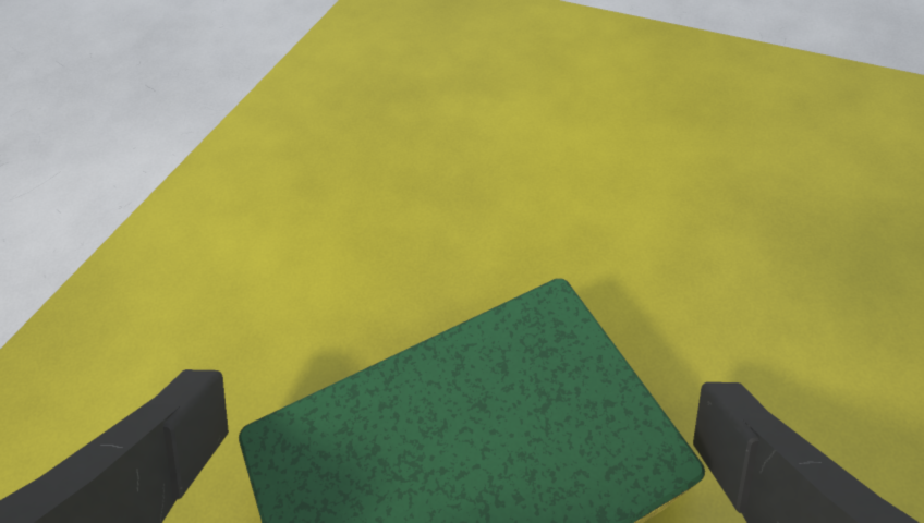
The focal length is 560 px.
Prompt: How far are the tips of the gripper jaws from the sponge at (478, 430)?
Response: 1.0 cm.

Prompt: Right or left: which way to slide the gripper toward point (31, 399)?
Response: left

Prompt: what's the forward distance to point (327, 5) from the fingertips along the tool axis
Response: Around 18.3 cm forward.

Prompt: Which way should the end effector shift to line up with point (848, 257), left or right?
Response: Right, as far as I can tell.

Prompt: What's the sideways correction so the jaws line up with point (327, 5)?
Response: Estimate: 6.8 cm left.

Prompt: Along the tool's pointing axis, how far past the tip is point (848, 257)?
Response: Approx. 6.1 cm.

